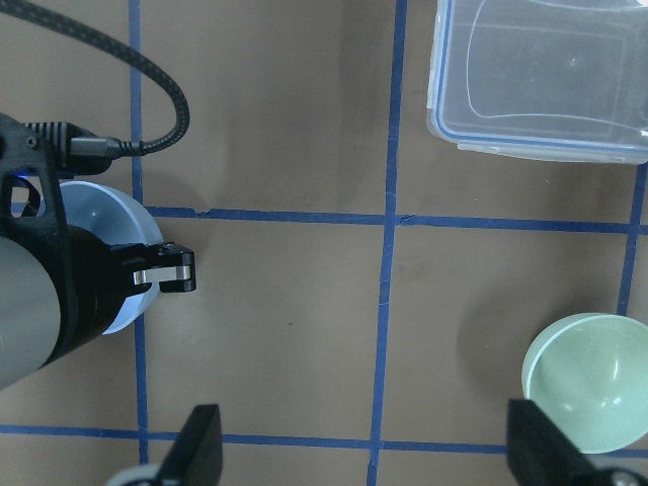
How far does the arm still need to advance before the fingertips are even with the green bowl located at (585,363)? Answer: 30.7 centimeters
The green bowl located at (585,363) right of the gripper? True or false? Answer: true
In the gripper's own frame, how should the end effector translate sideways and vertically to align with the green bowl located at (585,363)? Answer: right 25.0 centimeters, down 9.9 centimeters
